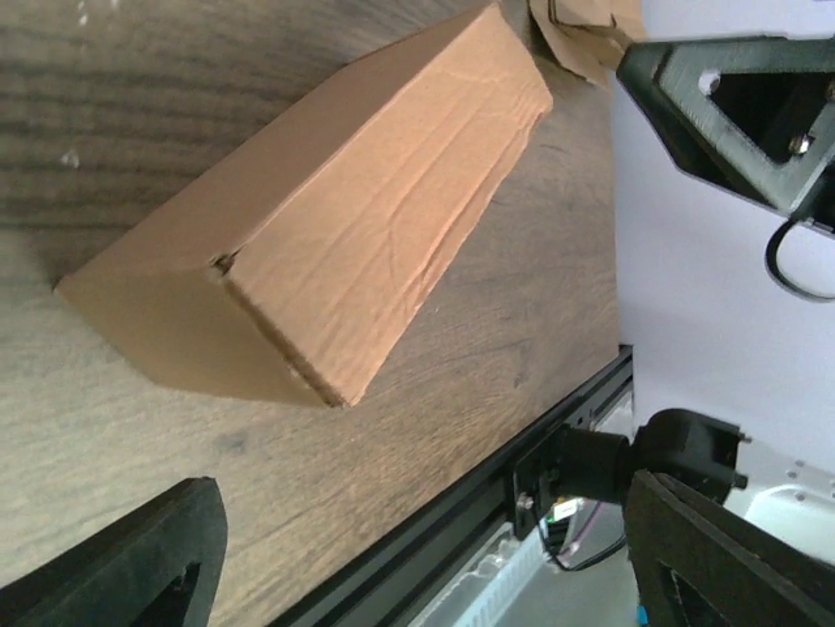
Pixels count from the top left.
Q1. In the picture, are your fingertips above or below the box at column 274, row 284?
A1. below

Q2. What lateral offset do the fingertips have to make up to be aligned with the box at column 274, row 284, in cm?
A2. left by 3.5

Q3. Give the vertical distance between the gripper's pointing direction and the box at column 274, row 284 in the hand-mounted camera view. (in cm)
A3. up by 2.8

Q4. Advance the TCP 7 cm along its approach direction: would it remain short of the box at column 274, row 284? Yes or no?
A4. no

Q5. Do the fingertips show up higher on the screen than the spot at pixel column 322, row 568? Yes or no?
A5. yes

